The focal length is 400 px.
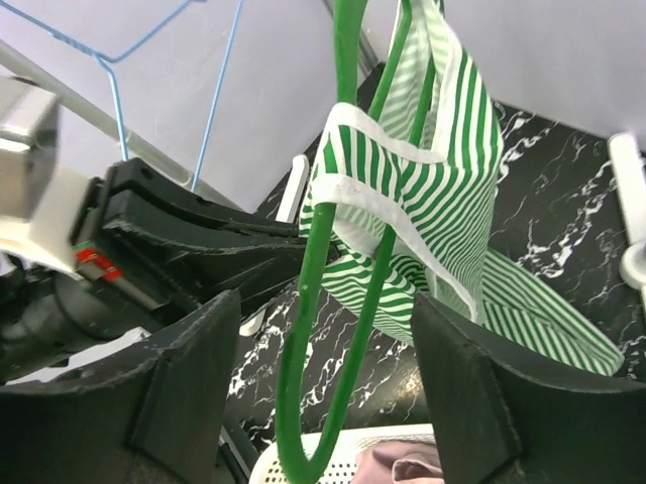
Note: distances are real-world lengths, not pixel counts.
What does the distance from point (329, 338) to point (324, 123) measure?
476 millimetres

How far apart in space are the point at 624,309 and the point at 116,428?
1.880ft

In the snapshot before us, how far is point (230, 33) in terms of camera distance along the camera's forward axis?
645 millimetres

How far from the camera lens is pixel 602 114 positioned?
1.757 ft

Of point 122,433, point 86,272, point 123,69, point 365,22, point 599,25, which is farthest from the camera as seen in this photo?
point 365,22

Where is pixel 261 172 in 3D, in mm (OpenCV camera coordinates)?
(-138, -156, 838)

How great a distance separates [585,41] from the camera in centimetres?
46.0

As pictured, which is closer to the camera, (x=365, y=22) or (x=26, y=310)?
(x=26, y=310)

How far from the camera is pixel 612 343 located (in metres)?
0.461

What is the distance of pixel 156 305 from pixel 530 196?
1.823 ft

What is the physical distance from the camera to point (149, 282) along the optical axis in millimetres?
188

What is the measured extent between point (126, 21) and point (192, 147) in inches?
8.54

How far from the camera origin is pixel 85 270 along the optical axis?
169 mm

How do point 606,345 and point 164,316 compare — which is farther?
point 606,345

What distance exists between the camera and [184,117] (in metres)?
0.678

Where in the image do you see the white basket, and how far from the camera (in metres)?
[353, 439], 0.491 metres

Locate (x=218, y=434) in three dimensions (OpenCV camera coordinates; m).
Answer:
(-0.033, 0.057, 0.118)

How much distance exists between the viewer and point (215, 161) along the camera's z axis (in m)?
0.759
